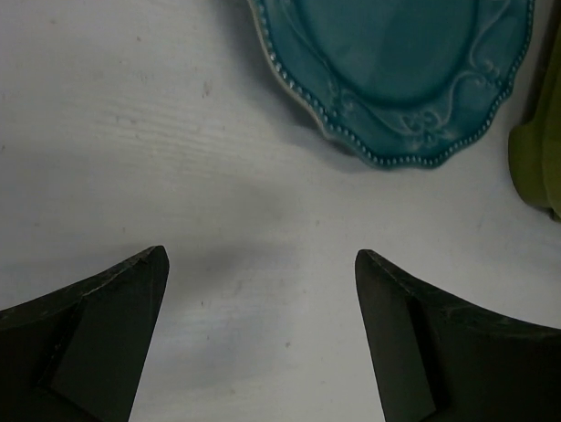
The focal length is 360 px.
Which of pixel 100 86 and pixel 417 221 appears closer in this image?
pixel 100 86

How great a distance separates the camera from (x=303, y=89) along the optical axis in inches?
6.23

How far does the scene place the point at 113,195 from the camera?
5.87 inches

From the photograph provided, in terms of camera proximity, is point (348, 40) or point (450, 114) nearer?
point (348, 40)

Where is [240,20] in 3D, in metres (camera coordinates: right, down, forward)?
(-0.019, -0.089, 0.167)

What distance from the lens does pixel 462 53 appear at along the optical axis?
225 millimetres

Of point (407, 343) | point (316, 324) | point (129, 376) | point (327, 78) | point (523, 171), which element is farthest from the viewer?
point (523, 171)

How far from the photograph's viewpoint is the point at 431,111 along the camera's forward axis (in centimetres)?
21.1

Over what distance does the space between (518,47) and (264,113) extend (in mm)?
174

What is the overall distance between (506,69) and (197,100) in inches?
7.63

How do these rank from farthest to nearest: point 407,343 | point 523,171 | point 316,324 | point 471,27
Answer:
point 523,171, point 471,27, point 316,324, point 407,343

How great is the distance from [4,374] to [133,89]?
0.392ft

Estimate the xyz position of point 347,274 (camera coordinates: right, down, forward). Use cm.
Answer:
(3.9, 3.7, 21.1)

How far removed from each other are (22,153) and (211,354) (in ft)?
0.399

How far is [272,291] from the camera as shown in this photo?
0.189 metres

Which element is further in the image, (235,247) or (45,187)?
(235,247)

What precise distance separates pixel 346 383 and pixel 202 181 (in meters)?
0.153

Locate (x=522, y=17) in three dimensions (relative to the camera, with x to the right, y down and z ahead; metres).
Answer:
(0.150, -0.120, 0.226)

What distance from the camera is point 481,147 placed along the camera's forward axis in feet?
0.837

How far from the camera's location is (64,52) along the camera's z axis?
0.446 ft

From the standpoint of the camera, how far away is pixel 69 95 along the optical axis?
0.453ft

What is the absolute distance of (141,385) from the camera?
163 millimetres

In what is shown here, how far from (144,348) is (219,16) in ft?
0.469
